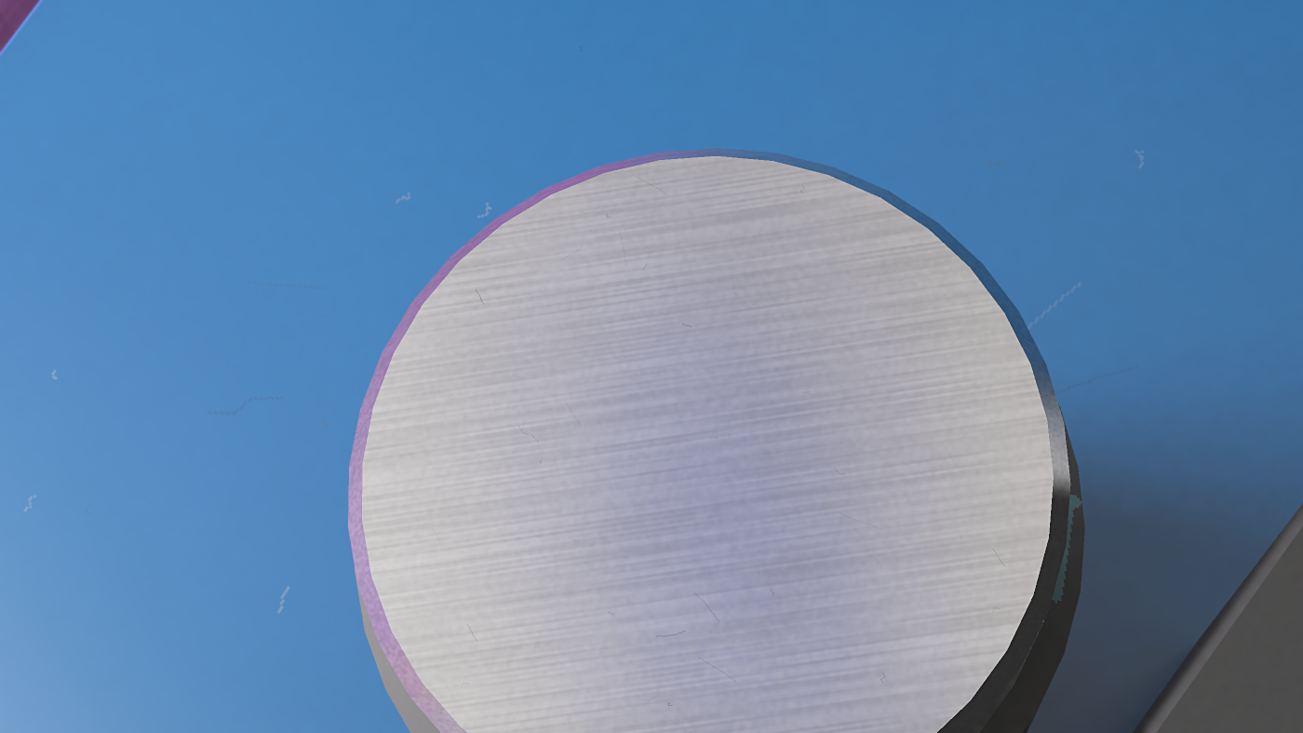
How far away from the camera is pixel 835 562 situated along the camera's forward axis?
0.216 m

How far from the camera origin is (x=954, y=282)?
22.5 cm

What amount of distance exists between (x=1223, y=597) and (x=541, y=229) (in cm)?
15.7

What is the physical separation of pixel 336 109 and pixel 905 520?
0.196 m

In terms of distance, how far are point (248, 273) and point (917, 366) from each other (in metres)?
0.181

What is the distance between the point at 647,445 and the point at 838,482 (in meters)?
0.021

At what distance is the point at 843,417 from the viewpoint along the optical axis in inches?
8.70

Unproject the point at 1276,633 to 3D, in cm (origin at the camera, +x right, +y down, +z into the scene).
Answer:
(5.0, 2.1, 16.3)

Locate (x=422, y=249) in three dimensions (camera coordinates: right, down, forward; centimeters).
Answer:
(-4.2, -2.1, 36.9)

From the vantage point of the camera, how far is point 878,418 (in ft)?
0.723

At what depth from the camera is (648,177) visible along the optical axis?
233 millimetres

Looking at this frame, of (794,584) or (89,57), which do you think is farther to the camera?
(89,57)

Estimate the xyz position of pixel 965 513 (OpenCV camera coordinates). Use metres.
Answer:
(0.033, 0.016, 0.216)

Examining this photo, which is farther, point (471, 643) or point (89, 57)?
point (89, 57)

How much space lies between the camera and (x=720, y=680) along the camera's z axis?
21.2cm

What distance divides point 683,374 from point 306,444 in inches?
5.87

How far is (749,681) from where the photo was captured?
0.696 ft

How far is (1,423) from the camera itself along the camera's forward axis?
14.36 inches

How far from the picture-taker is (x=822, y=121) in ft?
1.214

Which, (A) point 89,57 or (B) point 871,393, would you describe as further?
(A) point 89,57

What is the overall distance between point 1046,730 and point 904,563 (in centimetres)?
12.7
